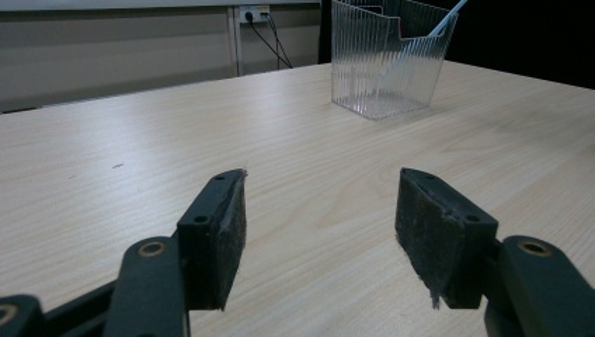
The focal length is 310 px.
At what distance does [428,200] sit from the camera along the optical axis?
84mm

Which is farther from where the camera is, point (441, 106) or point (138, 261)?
point (441, 106)

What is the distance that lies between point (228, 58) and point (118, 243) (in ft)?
5.039

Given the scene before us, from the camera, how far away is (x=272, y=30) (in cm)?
160.3

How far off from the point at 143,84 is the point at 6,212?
137.7 centimetres

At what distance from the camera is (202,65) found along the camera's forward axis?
4.950ft

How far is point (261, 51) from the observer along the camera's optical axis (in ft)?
5.357

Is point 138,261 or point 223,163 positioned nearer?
point 138,261

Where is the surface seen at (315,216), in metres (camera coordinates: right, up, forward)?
(0.011, -0.031, 0.199)

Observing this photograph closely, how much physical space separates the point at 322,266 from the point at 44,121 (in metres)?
0.343

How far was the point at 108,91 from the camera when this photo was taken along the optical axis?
52.47 inches

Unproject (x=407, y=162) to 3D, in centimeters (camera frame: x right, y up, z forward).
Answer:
(9.5, 0.6, 26.3)

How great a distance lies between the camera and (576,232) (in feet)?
0.625

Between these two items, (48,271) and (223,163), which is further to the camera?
(223,163)

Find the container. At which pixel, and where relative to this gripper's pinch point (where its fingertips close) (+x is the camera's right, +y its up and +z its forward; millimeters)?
(389, 59), offset (81, 115, 186)

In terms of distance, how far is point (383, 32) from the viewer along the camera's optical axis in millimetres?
284

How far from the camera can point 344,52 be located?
1.103 ft

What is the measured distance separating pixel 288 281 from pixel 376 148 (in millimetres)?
169
